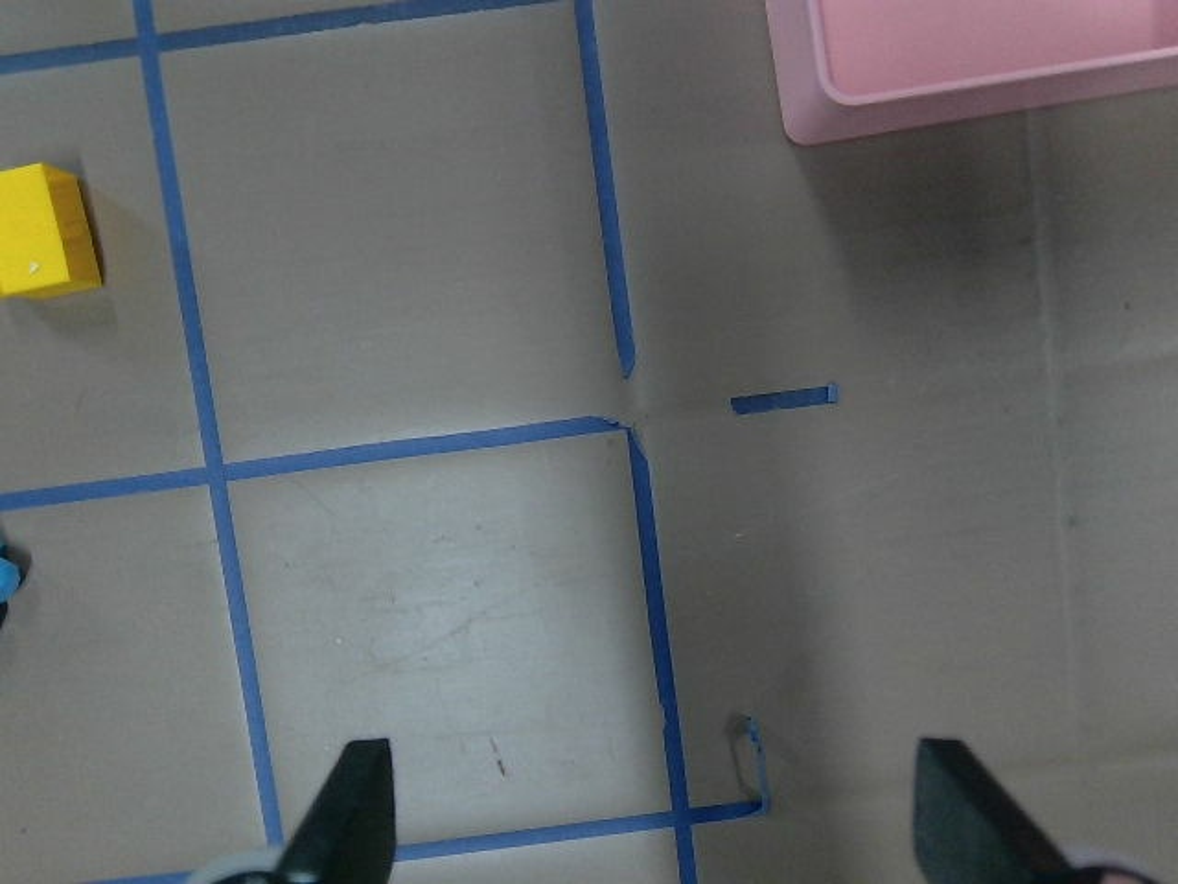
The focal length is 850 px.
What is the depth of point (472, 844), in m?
0.507
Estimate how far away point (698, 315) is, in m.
0.481
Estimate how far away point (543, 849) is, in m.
0.508
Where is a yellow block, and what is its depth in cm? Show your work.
Location: (48, 232)
Edge pixels: (51, 166), (51, 295)
Size in pixels = 295 - 166 = 129 px
Real size ≈ 6.8 cm
Distance from the camera = focal length * real size / size in pixels = 850 * 6.8 / 129 = 44.8 cm
